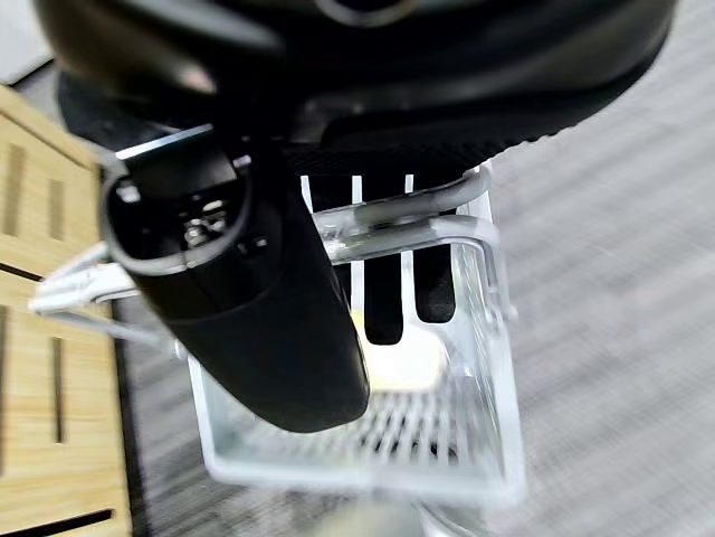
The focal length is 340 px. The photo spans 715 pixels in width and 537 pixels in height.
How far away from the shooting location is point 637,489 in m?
0.458

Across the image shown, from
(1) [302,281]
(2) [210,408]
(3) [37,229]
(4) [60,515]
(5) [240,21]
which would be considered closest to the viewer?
(5) [240,21]

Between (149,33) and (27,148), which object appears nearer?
(149,33)

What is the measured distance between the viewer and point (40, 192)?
2.622 feet

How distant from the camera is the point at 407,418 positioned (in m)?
0.387

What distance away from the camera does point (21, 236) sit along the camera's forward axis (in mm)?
689

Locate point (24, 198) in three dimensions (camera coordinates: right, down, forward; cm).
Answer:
(-74.3, -17.9, 74.4)

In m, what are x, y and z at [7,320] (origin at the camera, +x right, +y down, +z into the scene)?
(-0.601, 0.072, 0.571)

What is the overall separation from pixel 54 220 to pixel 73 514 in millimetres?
638

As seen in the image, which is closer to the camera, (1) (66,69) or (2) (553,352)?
(1) (66,69)

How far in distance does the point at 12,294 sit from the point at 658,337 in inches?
43.36

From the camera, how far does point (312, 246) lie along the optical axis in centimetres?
6.4

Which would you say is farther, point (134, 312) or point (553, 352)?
point (134, 312)

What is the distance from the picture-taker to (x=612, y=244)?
592mm

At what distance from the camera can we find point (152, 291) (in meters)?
0.056

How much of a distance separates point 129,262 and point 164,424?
79.0 cm

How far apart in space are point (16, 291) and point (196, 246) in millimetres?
823

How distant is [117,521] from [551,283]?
85.2 cm

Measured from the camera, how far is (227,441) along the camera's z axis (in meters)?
0.315

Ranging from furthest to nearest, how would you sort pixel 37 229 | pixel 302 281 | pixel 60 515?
pixel 37 229 > pixel 60 515 > pixel 302 281

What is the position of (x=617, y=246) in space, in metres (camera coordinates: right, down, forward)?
(0.458, -0.056, 0.589)

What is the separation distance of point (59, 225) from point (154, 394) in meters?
0.473

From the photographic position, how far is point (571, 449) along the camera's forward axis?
0.496 m
